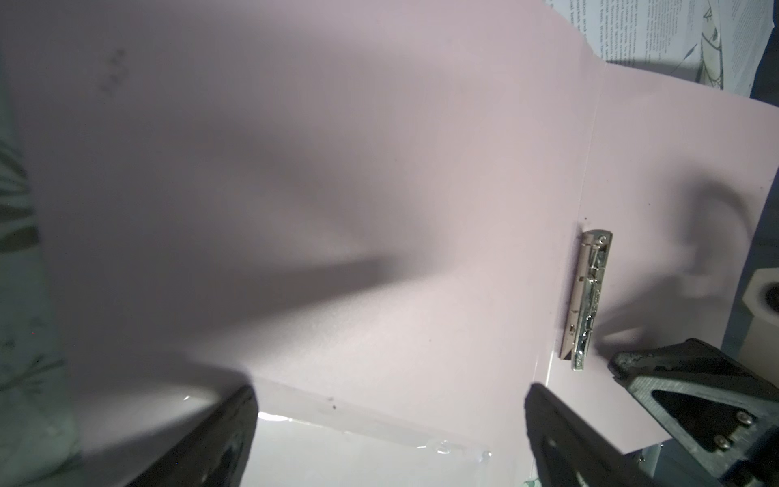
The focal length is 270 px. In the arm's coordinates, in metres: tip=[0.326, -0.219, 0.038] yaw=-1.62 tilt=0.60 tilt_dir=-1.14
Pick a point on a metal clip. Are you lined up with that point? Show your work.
Metal clip: pixel (596, 239)
Where the gripper would land if lowered straight down: (353, 359)
Offset right in the picture ≈ 0.186 m
Offset up in the picture ≈ 0.033 m
Picture right, in the arm's axes = (cos(yaw), sin(yaw)) = (cos(-1.62), sin(-1.62)) = (-0.049, -0.999)
Picture up, in the arm's axes = (-sin(yaw), cos(yaw)) = (0.999, -0.049)
Move = offset right × picture right + offset up × picture up = 0.186 × (-0.049, -0.999) + 0.033 × (0.999, -0.049) = (0.024, -0.187) m
Target = tip + move = (0.326, -0.219) + (0.024, -0.187) = (0.350, -0.406) m
Length of the move = √(0.024² + (-0.187)²) = 0.189 m
Lined up (within 0.02 m)? 0.189 ≥ 0.02, so no
